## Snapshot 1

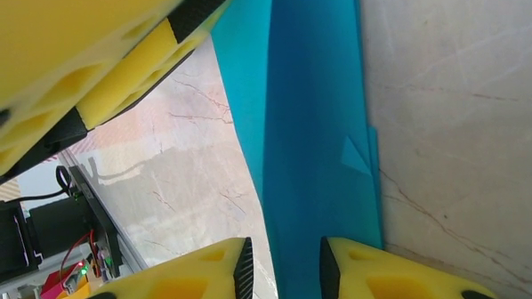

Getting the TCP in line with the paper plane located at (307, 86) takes 5 millimeters to the right and 43 millimeters up.
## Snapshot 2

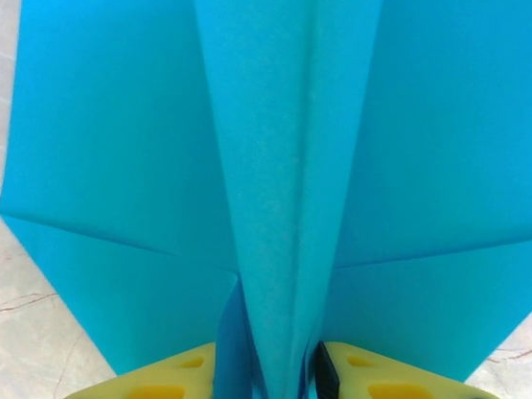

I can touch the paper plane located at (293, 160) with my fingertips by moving 3 millimeters to the right, 49 millimeters up and 7 millimeters forward.
